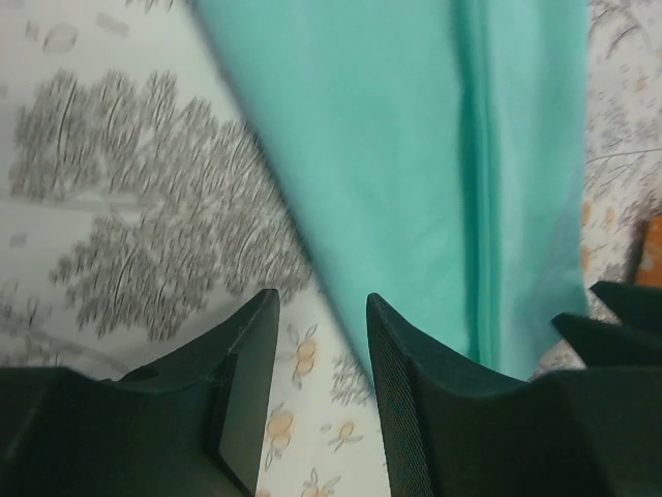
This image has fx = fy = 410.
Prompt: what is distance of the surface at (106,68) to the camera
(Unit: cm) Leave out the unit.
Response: 12.1

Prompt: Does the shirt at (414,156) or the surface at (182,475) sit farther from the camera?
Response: shirt at (414,156)

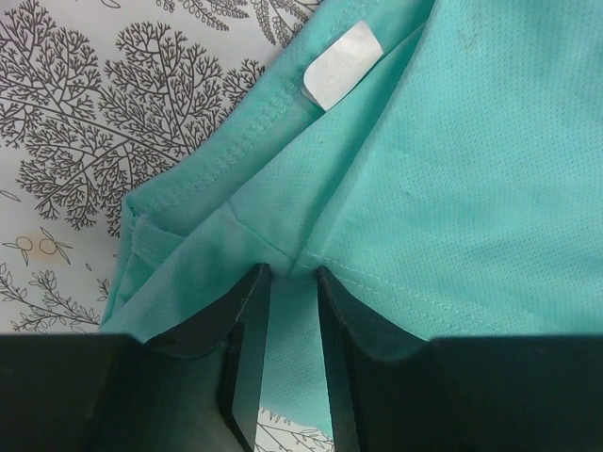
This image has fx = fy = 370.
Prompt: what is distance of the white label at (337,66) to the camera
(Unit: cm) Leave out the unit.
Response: 12.3

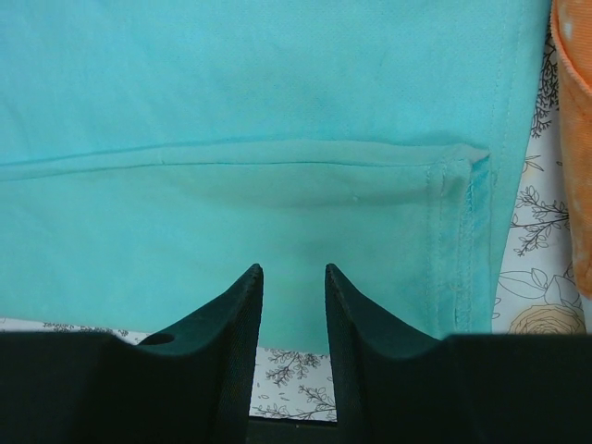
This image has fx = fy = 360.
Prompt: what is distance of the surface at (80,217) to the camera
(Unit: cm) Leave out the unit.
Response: 23.9

